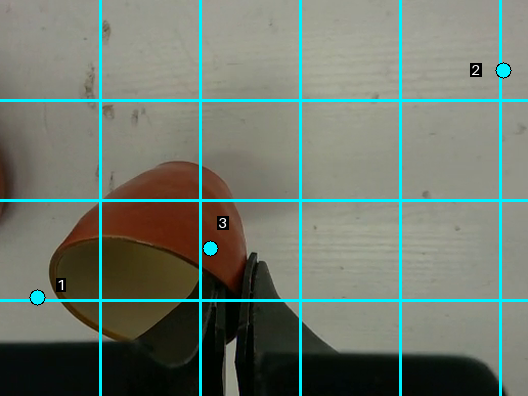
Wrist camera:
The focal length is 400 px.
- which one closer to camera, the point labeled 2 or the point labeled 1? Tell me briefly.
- Should be the point labeled 2.
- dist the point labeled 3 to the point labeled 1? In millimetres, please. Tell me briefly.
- That's roughly 171 millimeters.
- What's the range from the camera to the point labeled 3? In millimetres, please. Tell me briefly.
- That's 118 millimeters.
